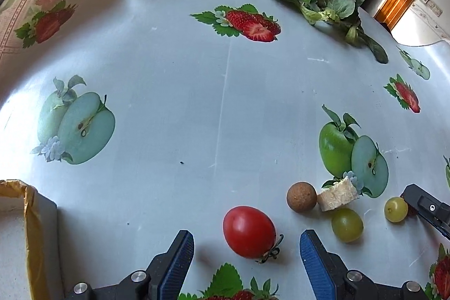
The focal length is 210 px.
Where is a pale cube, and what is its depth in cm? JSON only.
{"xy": [337, 196], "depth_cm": 13.6}
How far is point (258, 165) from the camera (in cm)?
15.4
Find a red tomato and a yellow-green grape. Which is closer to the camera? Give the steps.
Red tomato: at (249, 232), depth ≈ 11.5 cm
Yellow-green grape: at (396, 208), depth ≈ 15.9 cm
Depths: 11.5 < 15.9
Answer: red tomato
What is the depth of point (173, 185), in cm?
13.7
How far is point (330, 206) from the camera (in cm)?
13.9
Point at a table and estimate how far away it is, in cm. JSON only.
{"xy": [195, 97], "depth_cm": 15.3}
